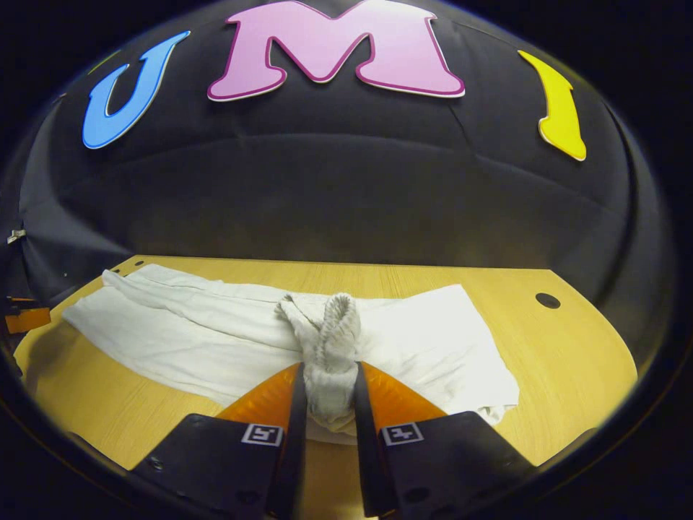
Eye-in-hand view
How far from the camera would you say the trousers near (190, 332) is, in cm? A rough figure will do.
21
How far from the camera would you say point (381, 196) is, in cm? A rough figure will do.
34
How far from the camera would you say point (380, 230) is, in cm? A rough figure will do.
38
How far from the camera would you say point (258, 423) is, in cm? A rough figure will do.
7
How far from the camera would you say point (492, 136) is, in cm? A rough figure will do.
27
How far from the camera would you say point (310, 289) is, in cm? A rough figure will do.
32
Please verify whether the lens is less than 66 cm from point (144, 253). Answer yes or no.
yes
